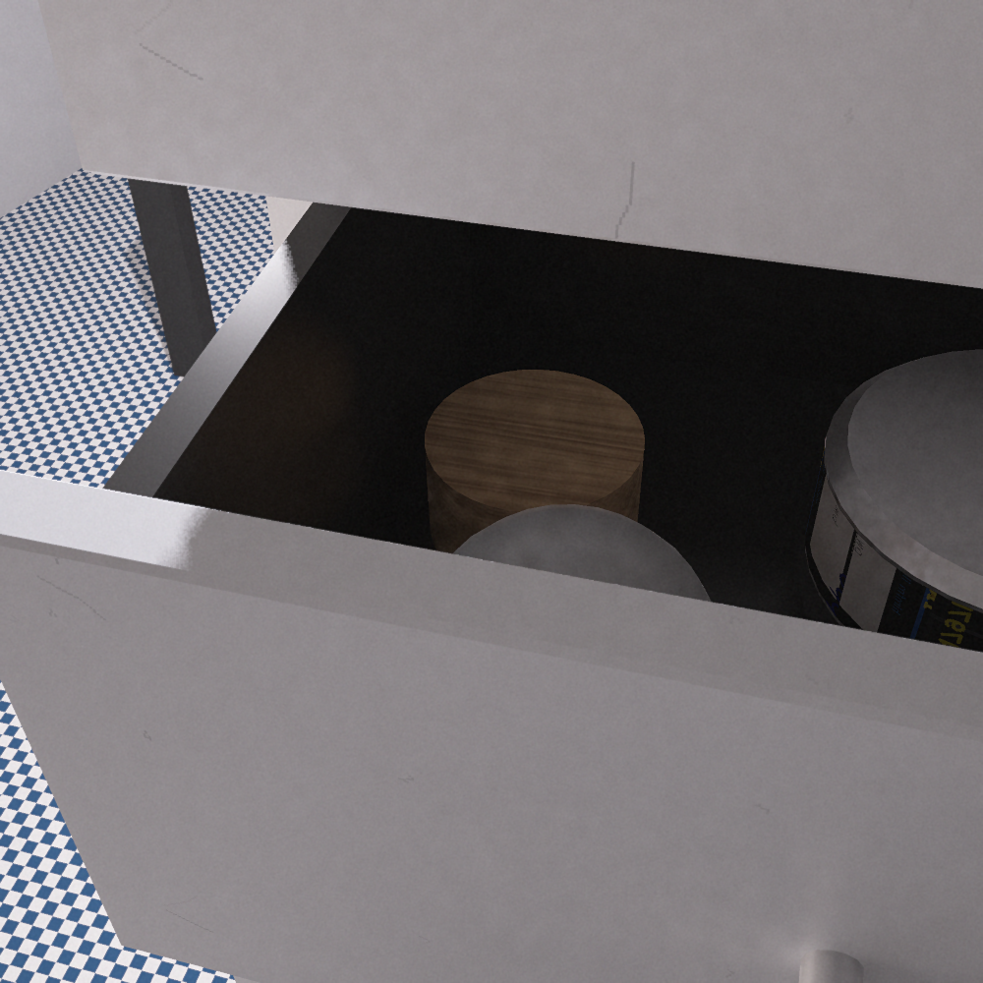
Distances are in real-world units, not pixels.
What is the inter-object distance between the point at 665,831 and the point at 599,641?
3.1cm

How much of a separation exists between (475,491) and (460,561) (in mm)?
121

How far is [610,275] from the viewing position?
0.326m

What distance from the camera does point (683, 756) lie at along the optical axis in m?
0.138

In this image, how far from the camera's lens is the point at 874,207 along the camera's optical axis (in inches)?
5.47

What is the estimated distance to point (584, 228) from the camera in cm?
15.1

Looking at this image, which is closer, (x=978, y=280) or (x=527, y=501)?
(x=978, y=280)

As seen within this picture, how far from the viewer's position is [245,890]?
19.0 centimetres

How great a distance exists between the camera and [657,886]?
0.516 feet

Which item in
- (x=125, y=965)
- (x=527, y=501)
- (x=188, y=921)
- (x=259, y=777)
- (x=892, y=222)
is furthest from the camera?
(x=125, y=965)

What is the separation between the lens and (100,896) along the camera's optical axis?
206 millimetres

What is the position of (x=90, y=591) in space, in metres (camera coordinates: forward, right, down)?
(0.147, -0.048, 0.012)

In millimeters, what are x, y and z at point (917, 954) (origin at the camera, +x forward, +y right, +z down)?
(152, 53, 57)

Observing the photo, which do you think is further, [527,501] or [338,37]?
[527,501]

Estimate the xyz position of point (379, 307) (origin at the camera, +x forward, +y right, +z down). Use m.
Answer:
(0.265, -0.024, -0.040)

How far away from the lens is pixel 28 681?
0.541 feet

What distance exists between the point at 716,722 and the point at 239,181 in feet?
0.297

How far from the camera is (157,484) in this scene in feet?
0.593

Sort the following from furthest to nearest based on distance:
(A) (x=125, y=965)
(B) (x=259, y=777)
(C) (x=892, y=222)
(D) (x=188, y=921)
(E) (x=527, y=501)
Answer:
(A) (x=125, y=965)
(E) (x=527, y=501)
(D) (x=188, y=921)
(B) (x=259, y=777)
(C) (x=892, y=222)

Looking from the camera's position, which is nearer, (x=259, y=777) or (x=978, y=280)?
(x=978, y=280)

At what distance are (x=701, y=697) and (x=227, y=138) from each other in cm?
9.0

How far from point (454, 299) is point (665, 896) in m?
0.198

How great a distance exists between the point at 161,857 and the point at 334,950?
3.1 centimetres
